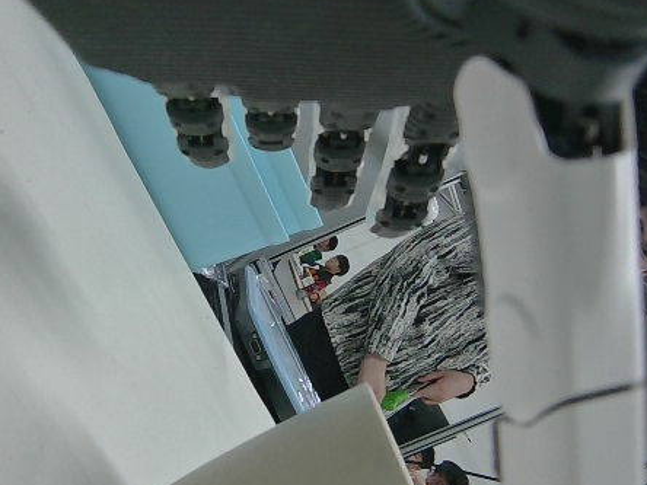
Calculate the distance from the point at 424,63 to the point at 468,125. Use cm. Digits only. 1.4
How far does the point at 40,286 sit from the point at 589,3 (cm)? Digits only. 24.3
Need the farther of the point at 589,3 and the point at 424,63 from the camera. point at 424,63
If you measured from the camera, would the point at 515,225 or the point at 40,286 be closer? point at 515,225
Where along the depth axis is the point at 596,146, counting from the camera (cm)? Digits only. 7.3
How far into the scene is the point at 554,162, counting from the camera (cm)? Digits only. 7.4
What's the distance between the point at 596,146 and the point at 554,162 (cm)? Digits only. 0.4
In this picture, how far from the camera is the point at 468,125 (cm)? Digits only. 8.0
